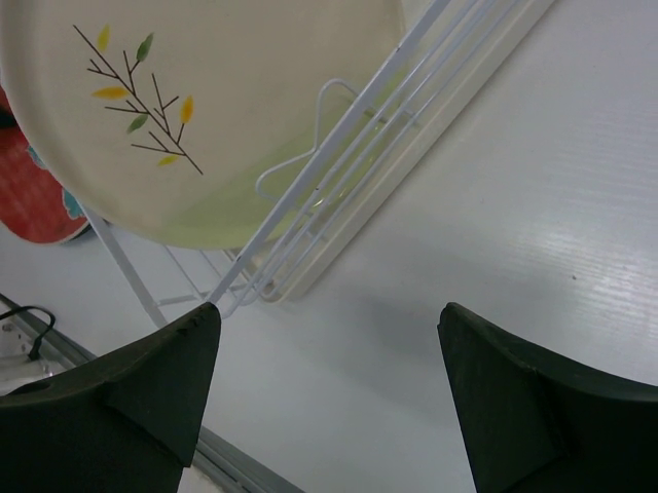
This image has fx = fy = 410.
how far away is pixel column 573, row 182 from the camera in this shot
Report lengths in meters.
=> 0.262 m
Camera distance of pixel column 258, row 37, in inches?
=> 8.0 in
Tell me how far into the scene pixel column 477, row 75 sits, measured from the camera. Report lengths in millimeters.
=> 267 mm
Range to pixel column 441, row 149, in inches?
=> 11.9 in
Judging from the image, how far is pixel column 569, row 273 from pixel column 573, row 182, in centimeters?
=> 6.0 cm
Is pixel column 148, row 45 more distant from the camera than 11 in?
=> No
